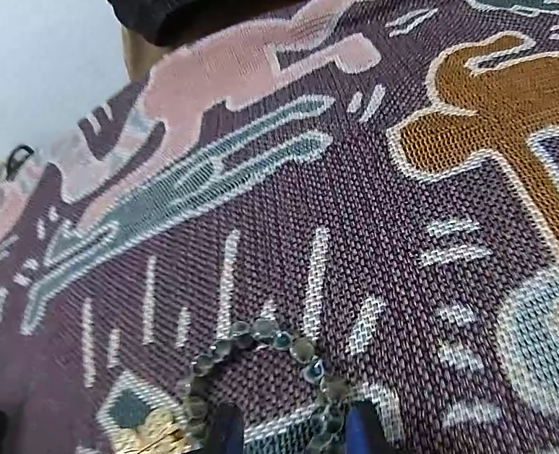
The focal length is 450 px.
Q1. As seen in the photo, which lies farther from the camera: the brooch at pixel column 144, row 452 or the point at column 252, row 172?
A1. the point at column 252, row 172

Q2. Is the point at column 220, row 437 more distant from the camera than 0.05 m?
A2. yes

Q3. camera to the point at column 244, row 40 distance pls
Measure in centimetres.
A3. 32.9 cm

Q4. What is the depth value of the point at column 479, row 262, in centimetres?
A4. 14.4 cm

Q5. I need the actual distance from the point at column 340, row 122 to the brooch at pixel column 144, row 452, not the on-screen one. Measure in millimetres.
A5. 182 mm

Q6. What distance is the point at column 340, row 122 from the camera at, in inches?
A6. 9.0 in

